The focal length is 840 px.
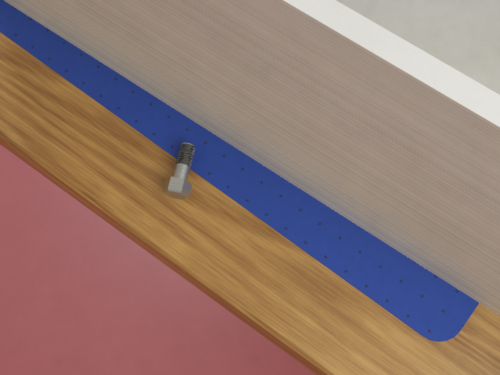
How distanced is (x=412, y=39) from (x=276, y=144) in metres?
0.116

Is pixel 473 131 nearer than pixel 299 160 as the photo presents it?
Yes

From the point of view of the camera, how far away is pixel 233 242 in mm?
436

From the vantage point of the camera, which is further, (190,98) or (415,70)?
(190,98)

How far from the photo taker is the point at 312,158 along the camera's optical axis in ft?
1.303

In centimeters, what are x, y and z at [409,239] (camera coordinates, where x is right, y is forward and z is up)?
(7.8, 40.8, -2.5)

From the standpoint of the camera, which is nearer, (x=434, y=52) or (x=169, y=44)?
(x=169, y=44)

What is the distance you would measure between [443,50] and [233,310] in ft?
0.605

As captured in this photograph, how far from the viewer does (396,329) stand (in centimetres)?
42.0

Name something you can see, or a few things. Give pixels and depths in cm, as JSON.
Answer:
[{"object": "bolt", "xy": [180, 174], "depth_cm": 43.7}]

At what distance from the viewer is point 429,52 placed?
46.7 centimetres

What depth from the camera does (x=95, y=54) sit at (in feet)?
1.524

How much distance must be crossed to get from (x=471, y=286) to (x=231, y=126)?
5.62 inches

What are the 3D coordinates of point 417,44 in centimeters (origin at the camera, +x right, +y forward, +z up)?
(9.3, 46.9, 7.9)

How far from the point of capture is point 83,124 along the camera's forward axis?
0.459 meters

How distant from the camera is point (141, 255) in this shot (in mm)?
1162

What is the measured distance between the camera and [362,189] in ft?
1.281

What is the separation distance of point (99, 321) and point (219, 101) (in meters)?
0.781
